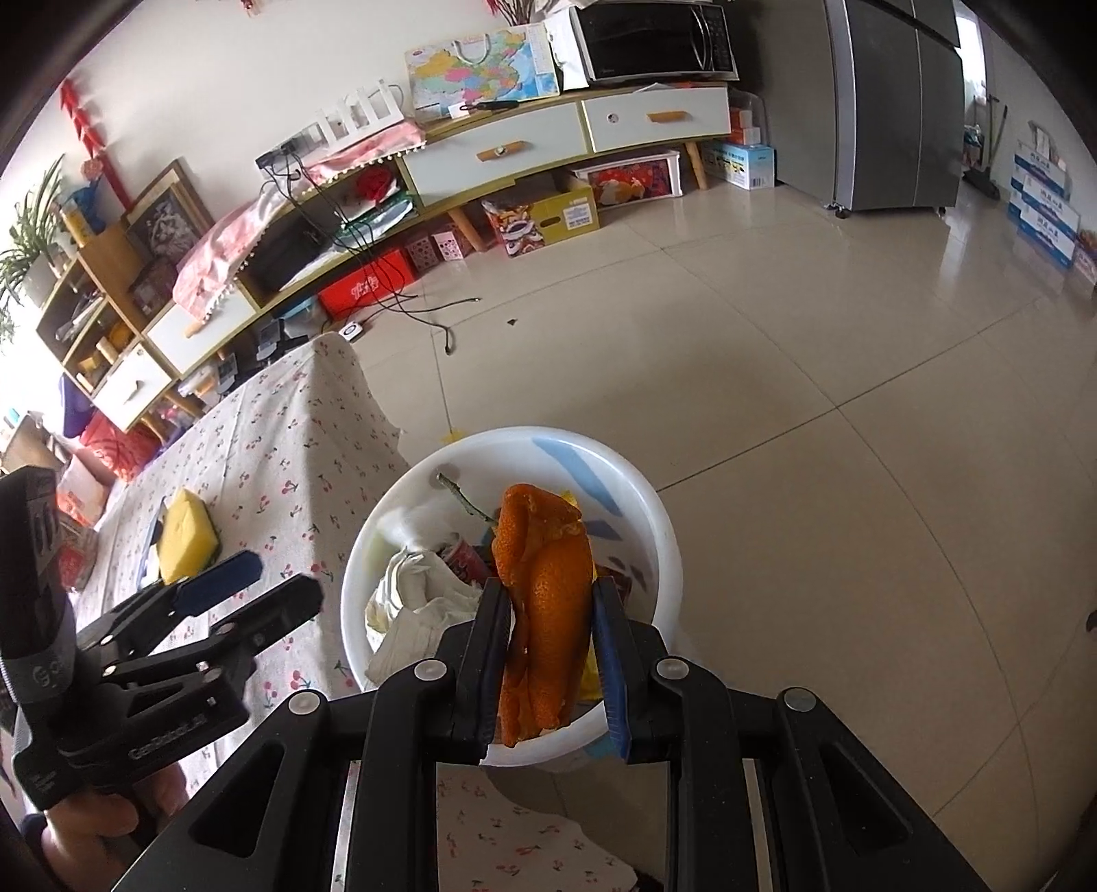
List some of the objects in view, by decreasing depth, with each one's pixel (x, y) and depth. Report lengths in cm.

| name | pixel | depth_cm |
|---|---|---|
| red box | [392, 271] | 104.4 |
| yellow cardboard box | [534, 213] | 93.1 |
| white trash bin | [629, 528] | 25.2 |
| crumpled white tissue | [417, 597] | 17.4 |

